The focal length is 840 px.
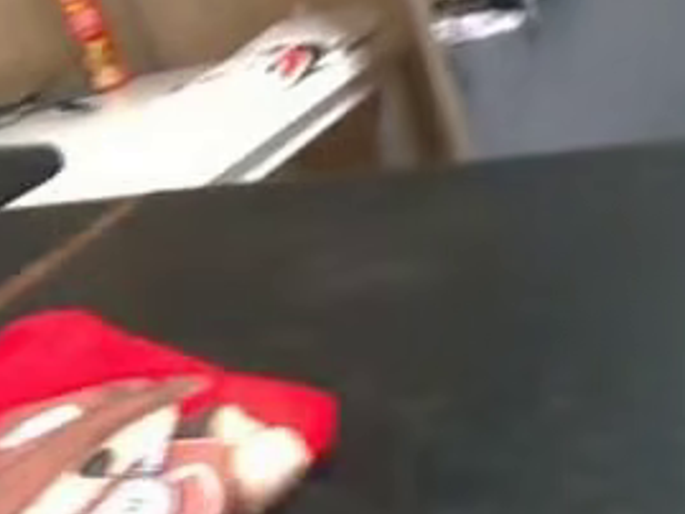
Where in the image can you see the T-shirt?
(8, 505)

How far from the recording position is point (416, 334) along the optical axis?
464 mm

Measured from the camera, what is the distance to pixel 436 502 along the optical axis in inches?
13.15

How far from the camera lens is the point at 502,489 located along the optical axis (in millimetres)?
334

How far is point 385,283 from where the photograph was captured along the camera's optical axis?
0.530 metres

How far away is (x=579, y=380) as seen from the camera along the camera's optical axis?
0.392 meters

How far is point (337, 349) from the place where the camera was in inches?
18.48

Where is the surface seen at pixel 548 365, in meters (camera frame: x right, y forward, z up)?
(0.103, 0.409, -0.054)

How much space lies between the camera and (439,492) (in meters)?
0.340

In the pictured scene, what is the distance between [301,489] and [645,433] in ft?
0.496

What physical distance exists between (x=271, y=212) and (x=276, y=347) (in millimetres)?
220

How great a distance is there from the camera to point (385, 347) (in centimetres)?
46.0

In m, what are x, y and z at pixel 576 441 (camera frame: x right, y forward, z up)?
(0.102, 0.351, -0.080)
